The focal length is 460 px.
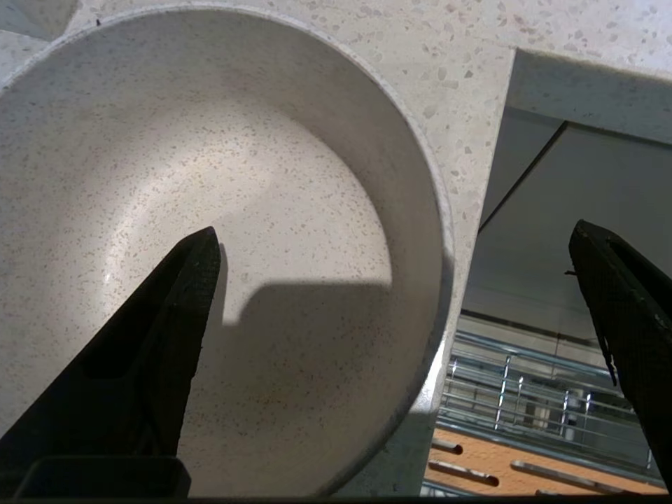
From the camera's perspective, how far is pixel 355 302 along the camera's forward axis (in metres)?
0.145

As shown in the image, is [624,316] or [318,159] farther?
[318,159]

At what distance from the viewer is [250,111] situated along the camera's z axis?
5.74 inches

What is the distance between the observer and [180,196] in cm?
15.4

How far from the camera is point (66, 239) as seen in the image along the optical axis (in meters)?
0.145

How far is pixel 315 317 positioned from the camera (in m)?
0.146

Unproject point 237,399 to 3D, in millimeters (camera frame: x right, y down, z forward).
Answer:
(-31, 47, 146)

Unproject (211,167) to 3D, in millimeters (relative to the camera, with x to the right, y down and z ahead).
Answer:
(-41, -28, 154)

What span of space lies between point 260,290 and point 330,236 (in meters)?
0.029

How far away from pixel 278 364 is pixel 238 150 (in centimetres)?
7.1

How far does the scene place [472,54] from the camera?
0.161m

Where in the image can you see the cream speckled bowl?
(157,176)

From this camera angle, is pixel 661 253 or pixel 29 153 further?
pixel 661 253

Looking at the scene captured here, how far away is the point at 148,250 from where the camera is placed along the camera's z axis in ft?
0.499

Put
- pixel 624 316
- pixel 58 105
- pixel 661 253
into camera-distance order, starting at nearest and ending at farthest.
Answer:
1. pixel 624 316
2. pixel 58 105
3. pixel 661 253

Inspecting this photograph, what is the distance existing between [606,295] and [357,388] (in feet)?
0.240

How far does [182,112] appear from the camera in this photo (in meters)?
0.146

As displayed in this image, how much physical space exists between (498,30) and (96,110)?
0.136m
